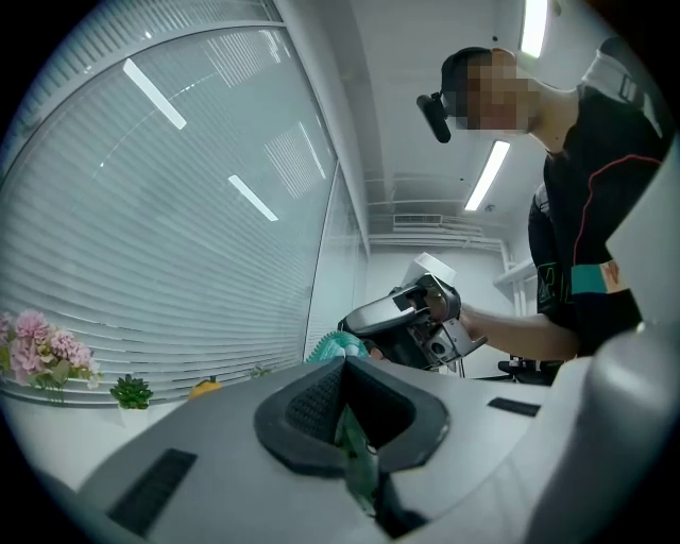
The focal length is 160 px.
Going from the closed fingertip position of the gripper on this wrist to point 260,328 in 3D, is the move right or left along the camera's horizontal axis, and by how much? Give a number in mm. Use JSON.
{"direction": "left", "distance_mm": 304}

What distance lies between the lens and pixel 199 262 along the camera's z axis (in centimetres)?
31.8

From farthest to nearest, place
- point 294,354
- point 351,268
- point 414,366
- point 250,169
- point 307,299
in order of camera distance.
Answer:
1. point 351,268
2. point 307,299
3. point 294,354
4. point 250,169
5. point 414,366

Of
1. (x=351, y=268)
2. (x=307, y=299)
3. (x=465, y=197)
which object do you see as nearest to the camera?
(x=307, y=299)

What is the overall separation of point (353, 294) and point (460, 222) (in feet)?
9.17

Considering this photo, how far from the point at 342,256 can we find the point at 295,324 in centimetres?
89.3

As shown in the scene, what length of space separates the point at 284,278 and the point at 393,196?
2908 mm

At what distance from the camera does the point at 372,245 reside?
3.62m

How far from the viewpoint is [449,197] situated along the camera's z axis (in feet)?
8.39

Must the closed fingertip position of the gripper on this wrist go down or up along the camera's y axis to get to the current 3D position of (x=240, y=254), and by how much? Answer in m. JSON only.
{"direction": "up", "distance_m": 0.115}

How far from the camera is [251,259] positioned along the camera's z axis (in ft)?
1.60

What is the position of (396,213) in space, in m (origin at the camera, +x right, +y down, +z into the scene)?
(1.154, -1.310, 3.200)

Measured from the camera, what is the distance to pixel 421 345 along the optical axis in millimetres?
192

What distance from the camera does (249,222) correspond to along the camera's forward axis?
0.47m

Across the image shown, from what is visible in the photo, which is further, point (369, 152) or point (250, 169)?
point (369, 152)

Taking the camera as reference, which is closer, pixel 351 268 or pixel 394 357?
pixel 394 357

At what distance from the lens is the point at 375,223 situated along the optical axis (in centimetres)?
344.2

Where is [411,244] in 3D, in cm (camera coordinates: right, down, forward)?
(147.8, -63.3, 325.0)

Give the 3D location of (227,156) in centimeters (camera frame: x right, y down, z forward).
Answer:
(-33.7, -34.7, 34.9)

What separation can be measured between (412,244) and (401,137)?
6.794ft

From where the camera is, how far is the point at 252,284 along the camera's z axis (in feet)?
1.62

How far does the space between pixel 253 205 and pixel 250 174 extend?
4.23 inches

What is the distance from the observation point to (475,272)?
290.3cm

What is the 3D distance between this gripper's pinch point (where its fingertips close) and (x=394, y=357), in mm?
112

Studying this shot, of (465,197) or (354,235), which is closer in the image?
(354,235)

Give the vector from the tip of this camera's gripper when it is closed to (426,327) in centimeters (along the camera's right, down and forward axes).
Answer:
(10.2, 1.7, 8.2)

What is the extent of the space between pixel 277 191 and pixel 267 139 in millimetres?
217
